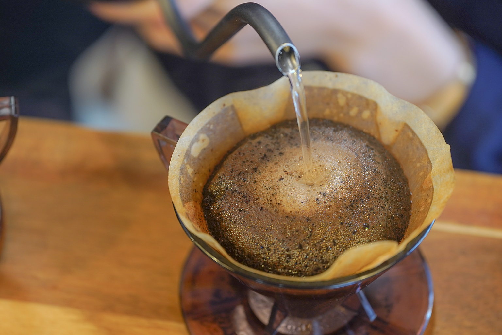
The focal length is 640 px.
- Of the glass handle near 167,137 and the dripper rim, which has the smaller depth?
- The dripper rim.
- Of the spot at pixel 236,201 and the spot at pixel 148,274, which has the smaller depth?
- The spot at pixel 236,201.
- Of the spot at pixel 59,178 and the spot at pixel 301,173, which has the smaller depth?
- The spot at pixel 301,173.
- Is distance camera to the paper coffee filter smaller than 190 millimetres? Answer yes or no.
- No.
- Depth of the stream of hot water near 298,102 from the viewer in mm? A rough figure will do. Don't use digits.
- Two hundred eighty-eight millimetres.
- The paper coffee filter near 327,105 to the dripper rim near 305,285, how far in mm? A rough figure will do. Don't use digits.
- One hundred seven millimetres.
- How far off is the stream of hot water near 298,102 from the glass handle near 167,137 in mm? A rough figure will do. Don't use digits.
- Sixty-six millimetres.
